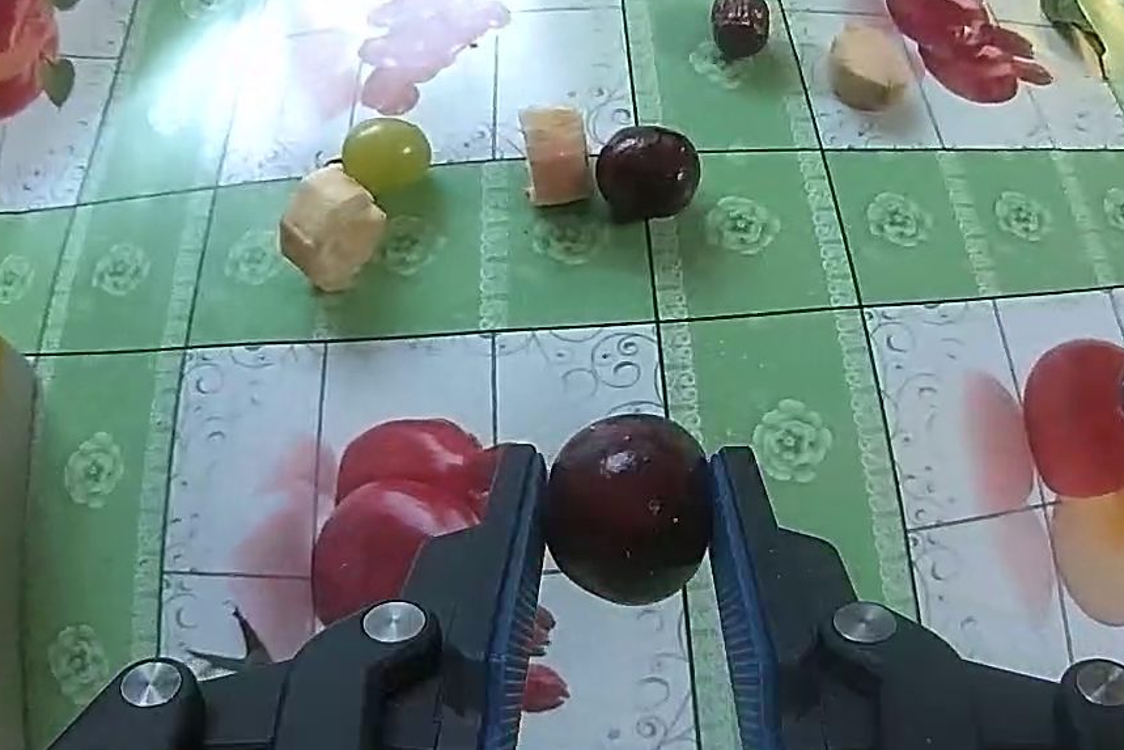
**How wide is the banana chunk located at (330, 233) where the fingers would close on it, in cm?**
2.9

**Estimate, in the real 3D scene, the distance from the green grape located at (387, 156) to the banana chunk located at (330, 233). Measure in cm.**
3.3

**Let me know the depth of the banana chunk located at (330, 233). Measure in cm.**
21.1

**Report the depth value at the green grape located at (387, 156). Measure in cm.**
23.1

